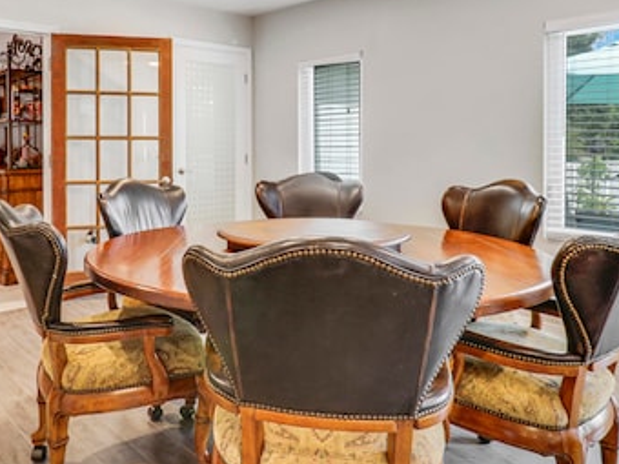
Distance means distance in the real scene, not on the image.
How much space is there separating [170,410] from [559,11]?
3.21m

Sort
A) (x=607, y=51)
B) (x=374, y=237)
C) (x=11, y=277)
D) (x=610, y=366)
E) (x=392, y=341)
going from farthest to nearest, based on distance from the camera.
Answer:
(x=11, y=277) > (x=607, y=51) > (x=374, y=237) > (x=610, y=366) > (x=392, y=341)

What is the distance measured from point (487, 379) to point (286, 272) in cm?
100

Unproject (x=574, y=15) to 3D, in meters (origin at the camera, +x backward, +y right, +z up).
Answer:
(-3.52, 1.57, 1.31)

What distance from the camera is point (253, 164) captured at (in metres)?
5.48

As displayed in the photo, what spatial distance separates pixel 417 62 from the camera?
4227 millimetres

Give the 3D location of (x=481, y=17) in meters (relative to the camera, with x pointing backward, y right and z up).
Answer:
(-3.89, 1.15, 1.47)

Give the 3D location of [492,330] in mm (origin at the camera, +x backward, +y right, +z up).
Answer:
(-2118, 620, -331)

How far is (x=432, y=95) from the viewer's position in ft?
13.7

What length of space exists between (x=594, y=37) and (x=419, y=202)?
60.7 inches

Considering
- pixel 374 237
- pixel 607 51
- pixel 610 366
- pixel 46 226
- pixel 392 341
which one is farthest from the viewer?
pixel 607 51

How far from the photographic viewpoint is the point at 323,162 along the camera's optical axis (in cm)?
509

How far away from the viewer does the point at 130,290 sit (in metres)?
1.62

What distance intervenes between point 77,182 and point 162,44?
130 cm

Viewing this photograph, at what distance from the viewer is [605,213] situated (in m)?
3.64

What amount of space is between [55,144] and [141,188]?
4.73 ft

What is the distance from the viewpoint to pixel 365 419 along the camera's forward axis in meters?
1.24

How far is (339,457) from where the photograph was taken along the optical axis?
4.34ft

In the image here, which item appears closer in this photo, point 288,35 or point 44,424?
point 44,424

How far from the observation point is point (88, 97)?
418 cm

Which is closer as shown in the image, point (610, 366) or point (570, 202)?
point (610, 366)

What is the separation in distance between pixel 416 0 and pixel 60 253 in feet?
11.4

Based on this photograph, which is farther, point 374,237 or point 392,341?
point 374,237
